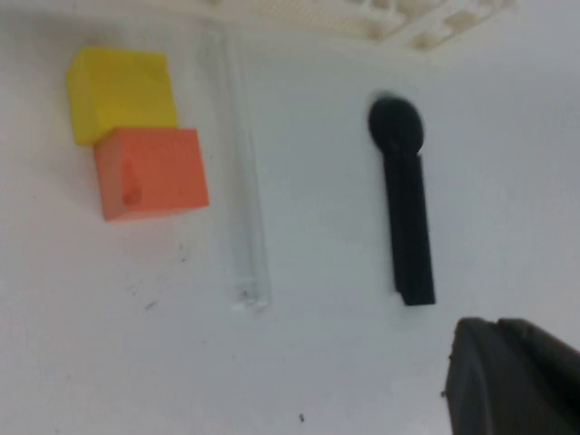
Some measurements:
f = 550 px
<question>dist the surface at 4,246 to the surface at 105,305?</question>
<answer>around 44 mm</answer>
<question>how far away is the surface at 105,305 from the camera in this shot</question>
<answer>around 225 mm</answer>
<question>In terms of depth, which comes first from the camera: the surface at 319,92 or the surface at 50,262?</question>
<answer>the surface at 50,262</answer>
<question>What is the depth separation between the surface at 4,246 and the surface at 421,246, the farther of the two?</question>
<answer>around 95 mm</answer>
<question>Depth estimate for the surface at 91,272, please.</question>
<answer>around 224 mm</answer>
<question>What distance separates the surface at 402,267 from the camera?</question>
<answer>around 298 mm</answer>
